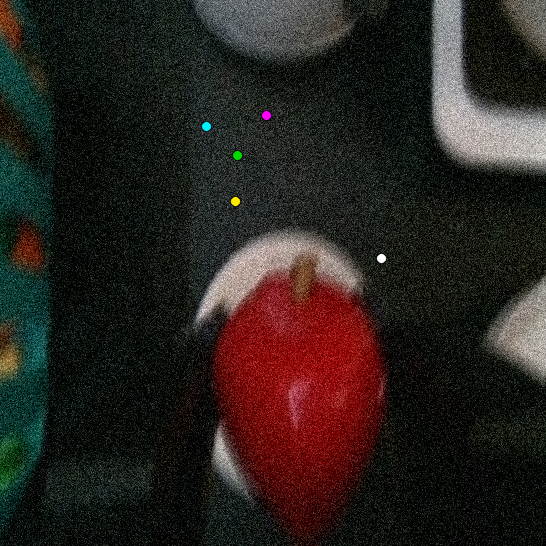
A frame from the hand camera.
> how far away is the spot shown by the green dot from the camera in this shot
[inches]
8.7 inches
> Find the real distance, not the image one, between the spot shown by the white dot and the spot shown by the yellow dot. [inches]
3.2 inches
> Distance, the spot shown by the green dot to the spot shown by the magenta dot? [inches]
0.9 inches
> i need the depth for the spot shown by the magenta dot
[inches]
8.7 inches
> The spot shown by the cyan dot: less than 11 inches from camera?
Yes
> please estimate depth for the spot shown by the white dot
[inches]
8.5 inches
